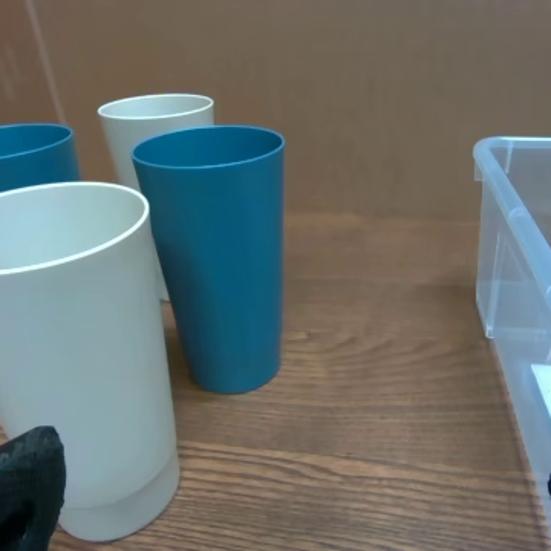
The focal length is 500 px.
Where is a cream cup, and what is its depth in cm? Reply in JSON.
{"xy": [52, 345], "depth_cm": 18.6}
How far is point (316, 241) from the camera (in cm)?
55.7
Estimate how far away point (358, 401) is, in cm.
33.8
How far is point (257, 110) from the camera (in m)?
0.577
